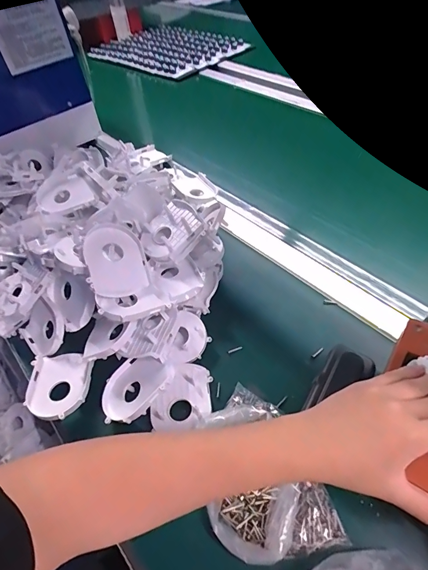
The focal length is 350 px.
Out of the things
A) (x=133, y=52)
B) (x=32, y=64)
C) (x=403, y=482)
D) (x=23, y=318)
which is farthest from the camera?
(x=133, y=52)

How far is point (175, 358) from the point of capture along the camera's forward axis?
402 mm

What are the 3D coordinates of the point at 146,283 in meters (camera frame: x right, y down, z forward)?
(-0.076, -0.002, 0.401)

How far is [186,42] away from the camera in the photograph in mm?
1064

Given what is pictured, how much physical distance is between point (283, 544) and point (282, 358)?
0.181 meters

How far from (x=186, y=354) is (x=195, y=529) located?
0.549 ft

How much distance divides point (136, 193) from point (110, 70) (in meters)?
0.896

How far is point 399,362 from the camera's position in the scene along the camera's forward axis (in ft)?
1.051

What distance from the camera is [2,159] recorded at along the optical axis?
57.4cm

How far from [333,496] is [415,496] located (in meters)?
0.087

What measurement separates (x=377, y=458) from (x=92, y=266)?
310mm

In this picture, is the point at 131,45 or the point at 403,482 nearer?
the point at 403,482

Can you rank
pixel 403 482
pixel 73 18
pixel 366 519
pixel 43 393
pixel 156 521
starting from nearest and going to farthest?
pixel 403 482 < pixel 156 521 < pixel 366 519 < pixel 43 393 < pixel 73 18

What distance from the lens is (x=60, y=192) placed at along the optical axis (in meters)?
0.501

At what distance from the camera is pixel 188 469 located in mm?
270

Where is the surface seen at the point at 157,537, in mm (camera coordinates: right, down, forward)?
(-47, 211, 294)

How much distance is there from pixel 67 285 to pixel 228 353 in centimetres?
21.4

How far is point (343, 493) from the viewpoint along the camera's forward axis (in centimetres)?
31.6

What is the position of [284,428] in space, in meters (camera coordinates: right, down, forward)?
(0.055, 0.114, 0.279)

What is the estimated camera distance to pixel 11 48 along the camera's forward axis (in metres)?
0.559

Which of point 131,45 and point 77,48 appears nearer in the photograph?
point 77,48

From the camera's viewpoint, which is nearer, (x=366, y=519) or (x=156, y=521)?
(x=156, y=521)

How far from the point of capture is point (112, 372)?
39.5 cm
